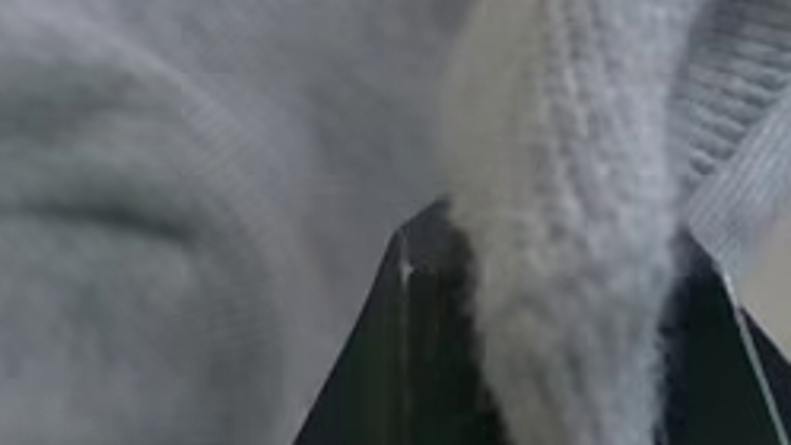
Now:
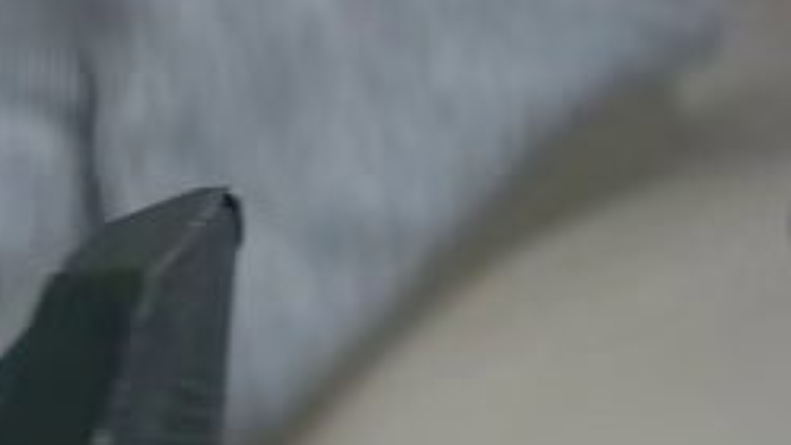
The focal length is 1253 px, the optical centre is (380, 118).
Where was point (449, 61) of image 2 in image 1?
moved
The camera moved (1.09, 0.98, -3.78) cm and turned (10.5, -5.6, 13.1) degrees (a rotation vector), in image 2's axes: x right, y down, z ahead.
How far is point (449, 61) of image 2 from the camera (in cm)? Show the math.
Same point in image 1: it moved, so can't triangulate
Estimated depth ≈ 20.1 cm
